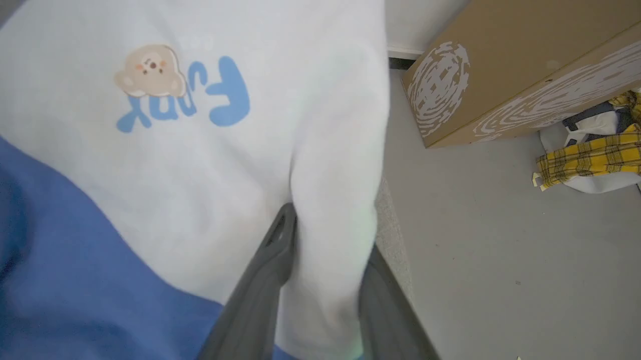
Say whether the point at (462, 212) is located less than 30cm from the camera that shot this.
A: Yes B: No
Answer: B
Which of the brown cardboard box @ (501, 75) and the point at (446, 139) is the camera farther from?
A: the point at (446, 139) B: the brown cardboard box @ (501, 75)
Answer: A
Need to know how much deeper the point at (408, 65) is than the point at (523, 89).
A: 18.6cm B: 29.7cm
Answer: B
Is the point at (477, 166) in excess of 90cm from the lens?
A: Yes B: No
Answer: B
